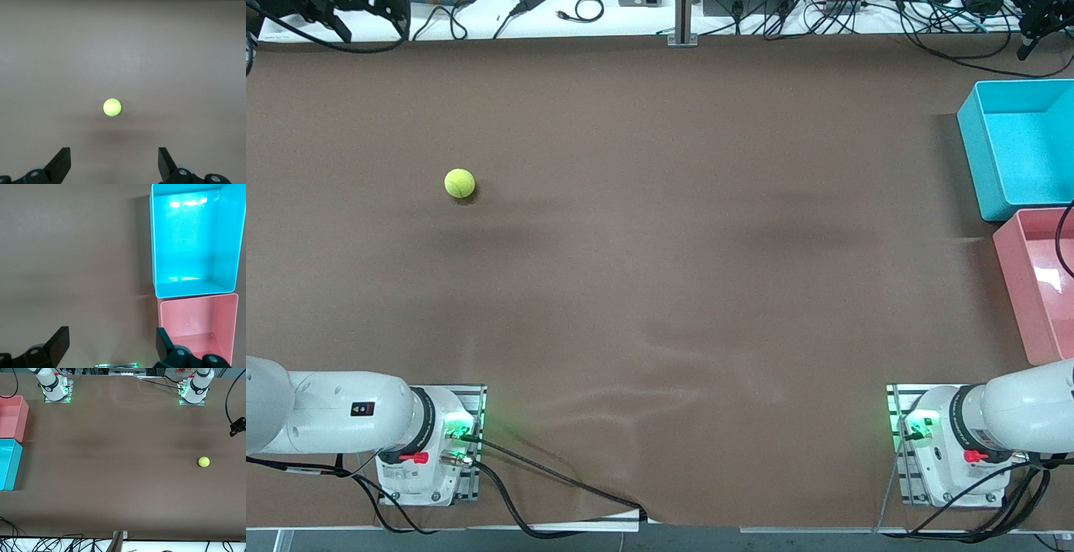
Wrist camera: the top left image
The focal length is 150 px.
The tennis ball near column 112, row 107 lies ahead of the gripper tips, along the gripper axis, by 0.372 m.
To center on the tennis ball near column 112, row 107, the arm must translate left.
